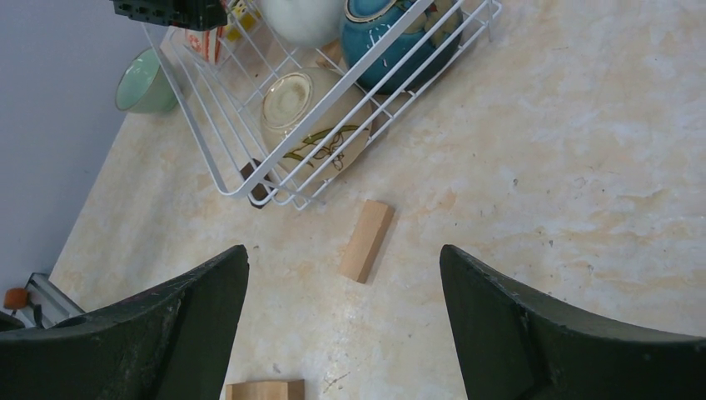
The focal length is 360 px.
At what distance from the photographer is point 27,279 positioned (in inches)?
26.32

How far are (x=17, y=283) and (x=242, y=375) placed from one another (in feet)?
1.917

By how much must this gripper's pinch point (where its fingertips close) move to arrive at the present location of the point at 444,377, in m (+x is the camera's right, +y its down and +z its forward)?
(0.074, 0.113, 0.125)

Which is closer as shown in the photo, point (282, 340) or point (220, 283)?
point (220, 283)

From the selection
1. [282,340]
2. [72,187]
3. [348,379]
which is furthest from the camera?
[72,187]

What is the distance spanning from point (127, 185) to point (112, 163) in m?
0.093

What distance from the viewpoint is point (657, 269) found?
0.232 meters

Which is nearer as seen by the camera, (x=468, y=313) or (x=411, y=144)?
(x=468, y=313)

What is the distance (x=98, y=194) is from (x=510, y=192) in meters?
0.695

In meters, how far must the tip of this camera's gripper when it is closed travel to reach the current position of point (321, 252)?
0.223

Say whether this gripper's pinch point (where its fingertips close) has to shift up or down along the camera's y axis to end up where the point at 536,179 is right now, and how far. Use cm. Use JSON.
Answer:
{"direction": "up", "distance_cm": 3.9}

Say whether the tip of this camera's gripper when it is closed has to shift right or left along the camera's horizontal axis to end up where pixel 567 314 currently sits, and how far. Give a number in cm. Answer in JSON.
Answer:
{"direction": "right", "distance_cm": 5.2}

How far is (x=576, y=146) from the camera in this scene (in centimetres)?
28.1

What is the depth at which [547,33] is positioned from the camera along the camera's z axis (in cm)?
32.4

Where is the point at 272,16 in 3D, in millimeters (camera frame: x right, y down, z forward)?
(-90, -208, 399)

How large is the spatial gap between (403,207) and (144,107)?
1.548 feet

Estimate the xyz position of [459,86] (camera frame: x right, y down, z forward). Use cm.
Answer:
(10.5, -11.4, 35.2)

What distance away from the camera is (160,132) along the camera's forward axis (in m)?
0.613

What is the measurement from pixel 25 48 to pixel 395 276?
2.436 ft

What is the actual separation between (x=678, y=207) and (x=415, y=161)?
198mm

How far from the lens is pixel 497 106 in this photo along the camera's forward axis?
325 mm

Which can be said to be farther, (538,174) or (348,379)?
(348,379)

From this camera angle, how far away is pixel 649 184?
0.249m

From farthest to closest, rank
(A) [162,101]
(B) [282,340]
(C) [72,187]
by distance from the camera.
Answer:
(C) [72,187]
(A) [162,101]
(B) [282,340]

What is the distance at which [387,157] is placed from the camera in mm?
366

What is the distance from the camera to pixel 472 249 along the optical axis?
295 mm

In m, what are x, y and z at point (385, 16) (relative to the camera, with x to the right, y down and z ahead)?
(0.027, -0.157, 0.302)
